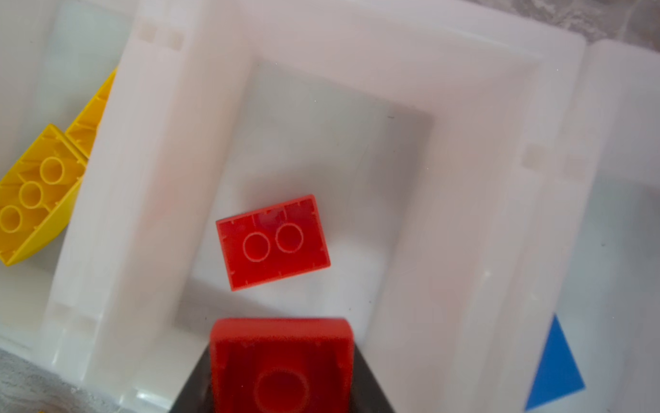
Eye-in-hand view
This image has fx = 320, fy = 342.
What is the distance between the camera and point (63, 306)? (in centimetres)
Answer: 9.4 cm.
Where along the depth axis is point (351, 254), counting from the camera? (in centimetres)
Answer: About 17.7 cm.
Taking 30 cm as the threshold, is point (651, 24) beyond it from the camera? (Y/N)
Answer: N
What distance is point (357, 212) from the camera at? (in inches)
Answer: 6.9 in.
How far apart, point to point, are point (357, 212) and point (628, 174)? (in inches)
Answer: 5.1 in
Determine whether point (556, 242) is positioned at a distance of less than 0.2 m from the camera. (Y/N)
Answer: Y
